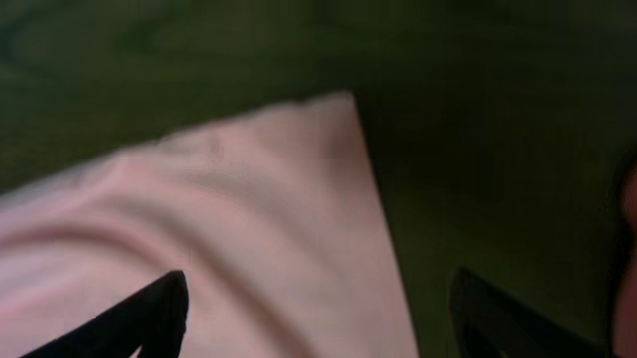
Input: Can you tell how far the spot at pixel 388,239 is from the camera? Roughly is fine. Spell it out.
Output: Nineteen centimetres.
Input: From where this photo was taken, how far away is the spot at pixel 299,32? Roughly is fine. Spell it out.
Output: Twenty-one centimetres.
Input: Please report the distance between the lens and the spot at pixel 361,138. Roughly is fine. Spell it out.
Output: Twenty centimetres.
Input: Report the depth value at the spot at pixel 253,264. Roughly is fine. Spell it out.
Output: Twenty centimetres.
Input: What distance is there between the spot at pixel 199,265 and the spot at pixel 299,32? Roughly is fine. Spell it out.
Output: Sixteen centimetres.
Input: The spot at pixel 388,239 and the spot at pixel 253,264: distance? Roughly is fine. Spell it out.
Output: Eight centimetres.
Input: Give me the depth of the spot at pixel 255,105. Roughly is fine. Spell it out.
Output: Twenty-one centimetres.
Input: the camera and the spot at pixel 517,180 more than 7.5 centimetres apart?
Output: Yes.
